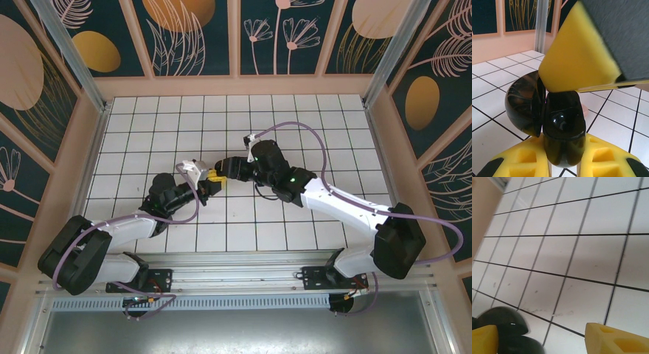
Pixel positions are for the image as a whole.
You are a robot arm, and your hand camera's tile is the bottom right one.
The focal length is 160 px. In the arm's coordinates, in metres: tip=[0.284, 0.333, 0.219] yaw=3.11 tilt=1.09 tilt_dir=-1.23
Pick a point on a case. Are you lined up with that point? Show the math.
Case: at (518, 351)
Spot straight below the gripper: (618, 349)
Error right in the image: about -0.012 m
Error up in the image: about -0.010 m
Image right, in the arm's axes = (cos(yaw), sin(yaw)) = (cos(3.11), sin(3.11)) = (-1.000, 0.032)
Image up, in the arm's axes = (-sin(yaw), cos(yaw)) = (-0.032, -1.000)
Move = error right * image right + error up * image up = -0.012 * (-1.000, 0.032) + (-0.010) * (-0.032, -1.000) = (0.012, 0.010) m
New position = tip + move = (0.284, 0.333) + (0.012, 0.010) = (0.296, 0.343) m
Distance to move = sqrt(0.012^2 + 0.010^2) = 0.016 m
Lined up (within 0.02 m)? 0.016 < 0.02, so yes
